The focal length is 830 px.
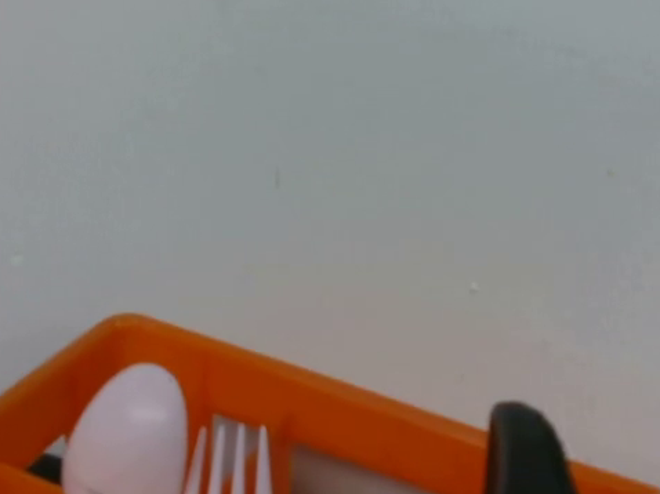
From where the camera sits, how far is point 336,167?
0.287 metres

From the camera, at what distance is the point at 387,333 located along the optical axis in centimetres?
30.9

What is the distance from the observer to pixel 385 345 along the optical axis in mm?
311

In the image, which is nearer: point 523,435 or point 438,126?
point 523,435

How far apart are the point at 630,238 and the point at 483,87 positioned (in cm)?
6.9

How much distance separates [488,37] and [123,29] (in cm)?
12.4

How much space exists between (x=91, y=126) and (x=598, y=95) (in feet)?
0.578

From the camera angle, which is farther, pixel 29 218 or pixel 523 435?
pixel 29 218

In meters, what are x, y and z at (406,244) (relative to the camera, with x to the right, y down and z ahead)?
(0.027, -0.001, 0.292)

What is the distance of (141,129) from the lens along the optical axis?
11.78 inches

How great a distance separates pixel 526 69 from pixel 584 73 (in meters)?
0.017

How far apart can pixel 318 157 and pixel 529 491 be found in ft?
0.683

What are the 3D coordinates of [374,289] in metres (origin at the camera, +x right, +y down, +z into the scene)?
(0.016, 0.015, 0.303)

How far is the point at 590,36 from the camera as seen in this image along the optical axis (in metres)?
0.251

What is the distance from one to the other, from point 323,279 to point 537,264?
7.7 centimetres

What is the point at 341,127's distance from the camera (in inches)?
11.06

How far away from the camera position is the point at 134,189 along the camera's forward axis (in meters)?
0.310

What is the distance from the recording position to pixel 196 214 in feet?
1.012

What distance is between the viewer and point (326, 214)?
29.5 cm

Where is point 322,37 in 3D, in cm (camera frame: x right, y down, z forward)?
(-0.2, -6.9, 27.0)
